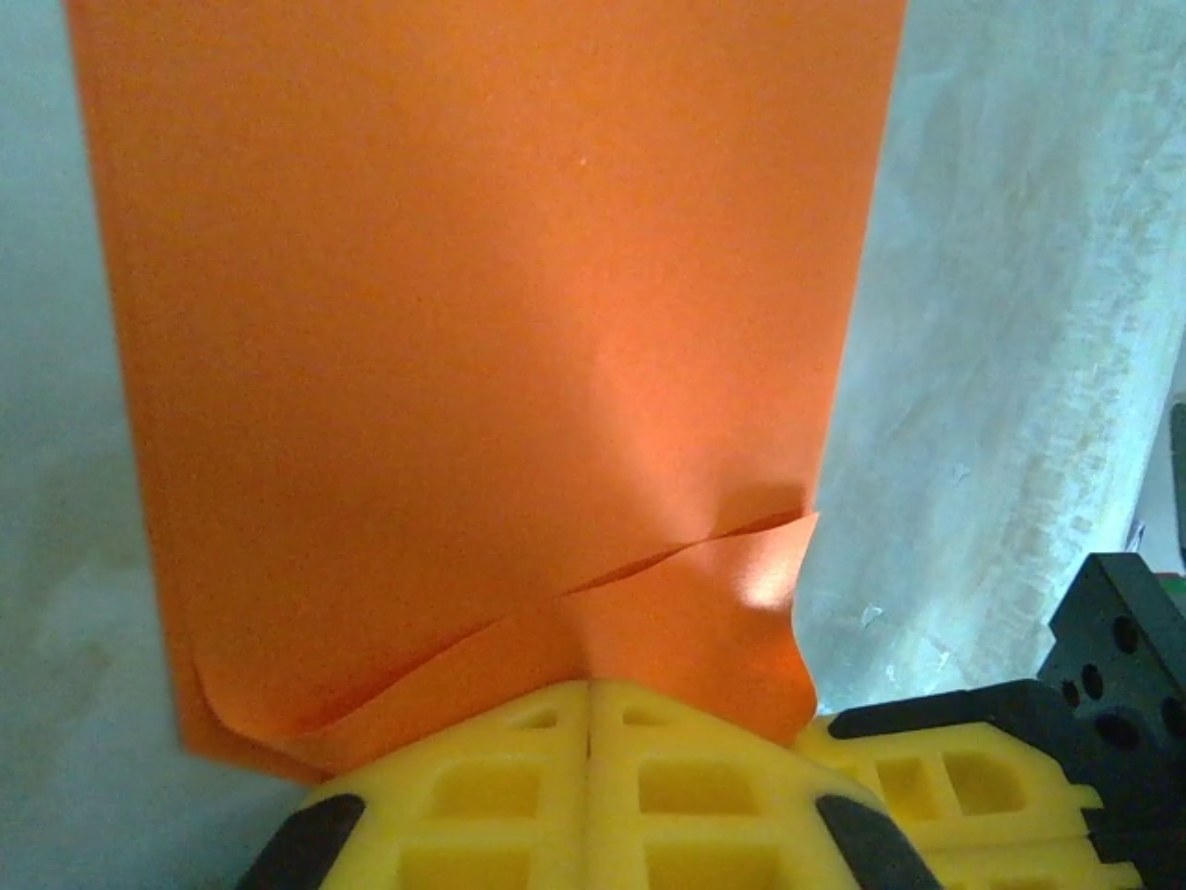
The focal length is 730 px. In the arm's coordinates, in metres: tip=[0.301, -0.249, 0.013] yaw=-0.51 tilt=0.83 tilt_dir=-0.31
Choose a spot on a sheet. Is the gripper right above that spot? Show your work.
Sheet: pixel (482, 334)
Where the gripper would land: (579, 712)
Gap right in the picture ≈ -0.014 m
Gap up in the picture ≈ 0.050 m
Picture right, in the arm's axes = (cos(yaw), sin(yaw)) = (cos(-0.51), sin(-0.51)) = (0.873, -0.488)
Picture up, in the arm's axes = (-sin(yaw), cos(yaw)) = (0.488, 0.873)
Move = gap right * picture right + gap up * picture up = -0.014 * (0.873, -0.488) + 0.050 * (0.488, 0.873) = (0.012, 0.050) m
Goal = tip + move = (0.301, -0.249) + (0.012, 0.050) = (0.313, -0.199) m
Length of the move = sqrt(0.012^2 + 0.050^2) = 0.051 m
Lined up (within 0.02 m)? 0.051 >= 0.02, so no
